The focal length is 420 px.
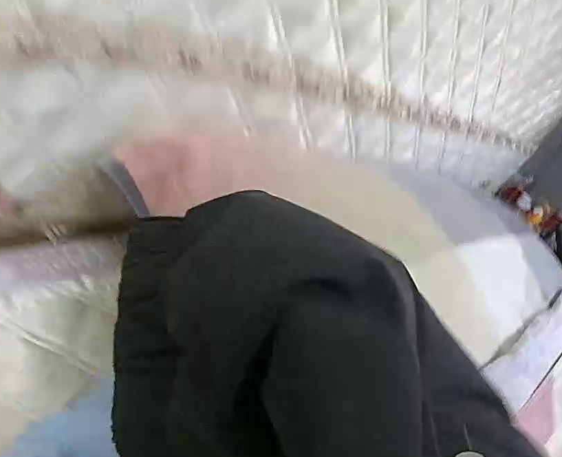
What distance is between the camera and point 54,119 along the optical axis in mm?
241

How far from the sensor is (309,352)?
0.09 meters

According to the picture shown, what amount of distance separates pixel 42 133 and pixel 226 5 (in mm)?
144

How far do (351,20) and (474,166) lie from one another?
44.1 centimetres

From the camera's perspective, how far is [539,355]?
1.042 ft

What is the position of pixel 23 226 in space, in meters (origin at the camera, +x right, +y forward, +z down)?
(-0.200, 0.282, -0.007)

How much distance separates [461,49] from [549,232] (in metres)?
0.79

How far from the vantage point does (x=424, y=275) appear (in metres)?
0.30

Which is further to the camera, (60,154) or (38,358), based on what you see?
(60,154)

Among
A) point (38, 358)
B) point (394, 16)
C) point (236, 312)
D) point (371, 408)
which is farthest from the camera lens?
point (394, 16)

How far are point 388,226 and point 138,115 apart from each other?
0.20 m

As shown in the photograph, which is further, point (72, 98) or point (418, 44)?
point (418, 44)

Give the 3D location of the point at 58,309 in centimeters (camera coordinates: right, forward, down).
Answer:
(-15.5, 25.7, 4.9)

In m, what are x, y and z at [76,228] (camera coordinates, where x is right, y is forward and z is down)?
(-0.169, 0.318, -0.003)

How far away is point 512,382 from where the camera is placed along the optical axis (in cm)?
26.9

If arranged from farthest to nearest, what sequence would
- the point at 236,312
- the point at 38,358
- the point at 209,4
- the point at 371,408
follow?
the point at 209,4 → the point at 38,358 → the point at 236,312 → the point at 371,408

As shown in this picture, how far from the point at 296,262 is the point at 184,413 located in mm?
47

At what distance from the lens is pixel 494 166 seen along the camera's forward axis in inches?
28.27

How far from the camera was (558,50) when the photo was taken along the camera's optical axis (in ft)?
1.77

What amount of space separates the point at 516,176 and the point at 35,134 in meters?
1.10

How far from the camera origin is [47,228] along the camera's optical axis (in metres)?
0.30

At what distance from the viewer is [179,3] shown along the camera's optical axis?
0.782ft

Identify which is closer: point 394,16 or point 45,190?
point 45,190
